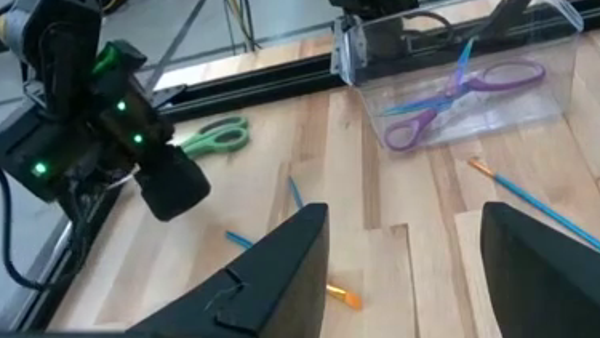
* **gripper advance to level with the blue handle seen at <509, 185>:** 14.0 inches
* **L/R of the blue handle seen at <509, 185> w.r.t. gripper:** right
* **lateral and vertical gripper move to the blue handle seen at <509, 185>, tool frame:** 5.2 inches to the right; 6.4 inches down
